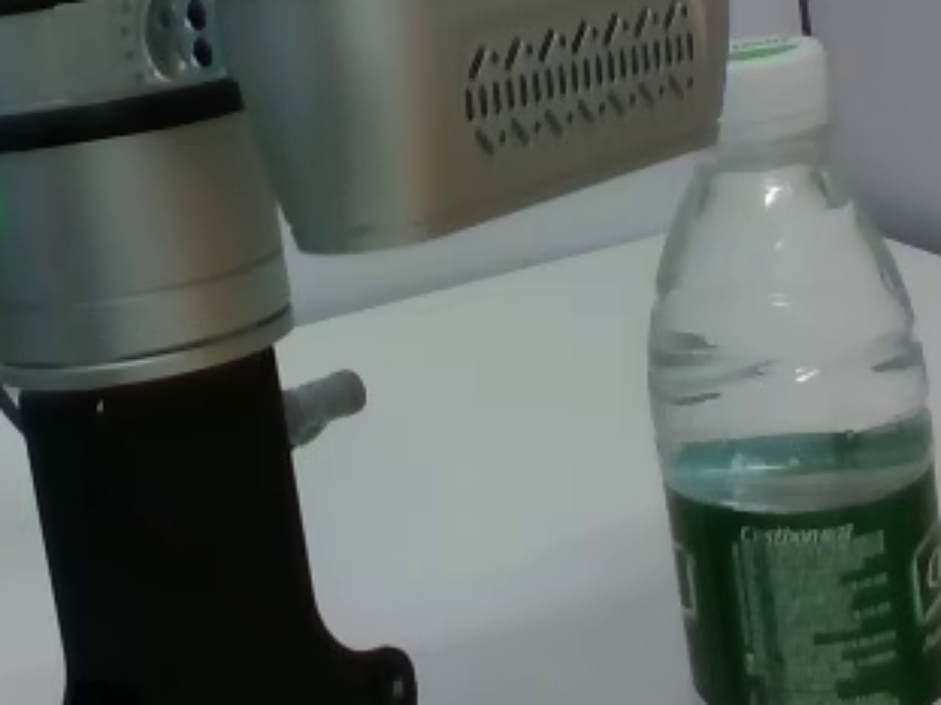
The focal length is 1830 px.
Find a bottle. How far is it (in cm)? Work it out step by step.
Pixel: (806, 455)
Edge pixels: (656, 456), (933, 422)
Size in the image = √((933 − 656)² + (456 − 422)²) = 279 px
True size ≈ 5.9 cm
Depth = focal length × true size / size in the image = 1830 × 5.9 / 279 = 38.7 cm
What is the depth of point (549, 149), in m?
0.31
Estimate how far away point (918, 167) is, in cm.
83.7
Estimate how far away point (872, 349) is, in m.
0.39
